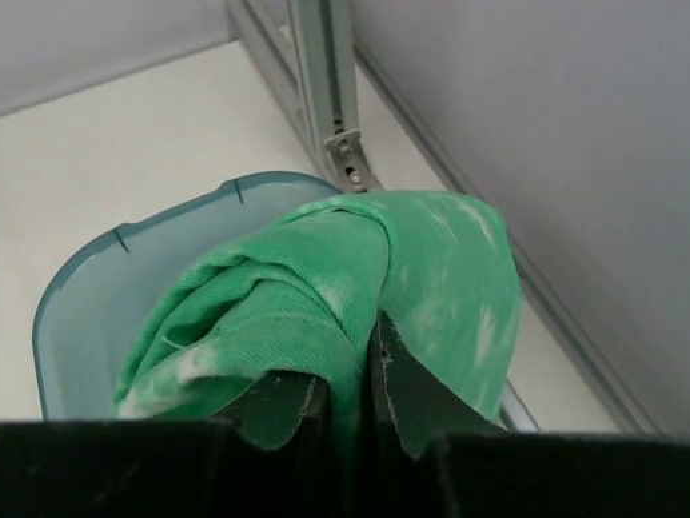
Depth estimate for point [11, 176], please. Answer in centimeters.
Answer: 56.4 centimeters.
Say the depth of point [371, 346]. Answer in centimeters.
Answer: 11.1 centimeters.
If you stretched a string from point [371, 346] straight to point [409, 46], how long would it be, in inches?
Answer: 19.8 inches.
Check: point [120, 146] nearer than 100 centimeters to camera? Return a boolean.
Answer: True
